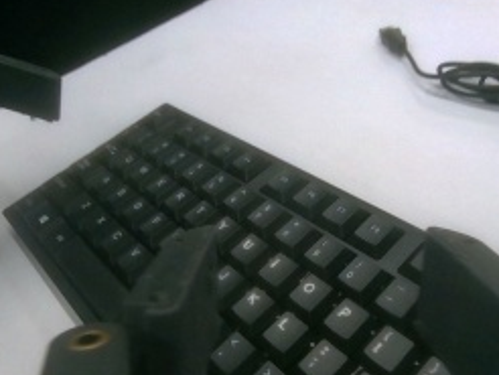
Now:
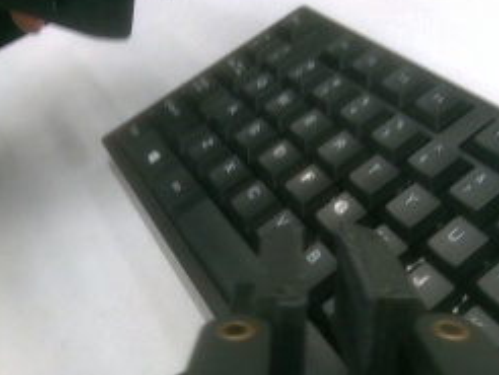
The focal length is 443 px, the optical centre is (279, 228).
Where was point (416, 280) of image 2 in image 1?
[221, 276]
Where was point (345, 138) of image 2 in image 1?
[184, 192]
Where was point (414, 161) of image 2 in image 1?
[227, 201]
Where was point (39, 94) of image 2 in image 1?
out of view
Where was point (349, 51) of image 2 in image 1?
[193, 133]
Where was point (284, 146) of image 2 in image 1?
[141, 202]
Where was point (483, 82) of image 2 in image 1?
[292, 147]
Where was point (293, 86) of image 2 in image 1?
[151, 159]
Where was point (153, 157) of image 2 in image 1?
[43, 219]
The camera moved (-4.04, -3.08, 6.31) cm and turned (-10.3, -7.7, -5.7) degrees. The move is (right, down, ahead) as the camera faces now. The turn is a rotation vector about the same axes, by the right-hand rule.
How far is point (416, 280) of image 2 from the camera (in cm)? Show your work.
Same point in image 1: (221, 276)
Lens distortion: small
Without the rotation = (221, 276) rotated by (10.3, 7.7, 5.7) degrees = (281, 193)
Disparity in x = 281 - 416 = -135 px
Pixels from centre = 281 - 279 = 2 px
Depth = (focal length * move right - pixels from centre * move ahead) / disparity = (443 * (-4.04) - 2 * 6.31) / (-135) = (-1789.72 - 12.62) / (-135) = -1802.34 / (-135) = 13.4 cm
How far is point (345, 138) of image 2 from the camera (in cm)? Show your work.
Same point in image 1: (184, 192)
Lens distortion: small
Without the rotation = (184, 192) rotated by (10.3, 7.7, 5.7) degrees = (251, 105)
Disparity in x = 251 - 345 = -94 px
Pixels from centre = 251 - 279 = -28 px
Depth = (focal length * move right - pixels from centre * move ahead) / disparity = (443 * (-4.04) - (-28) * 6.31) / (-94) = (-1789.72 - (-176.68)) / (-94) = -1613.04 / (-94) = 17.2 cm
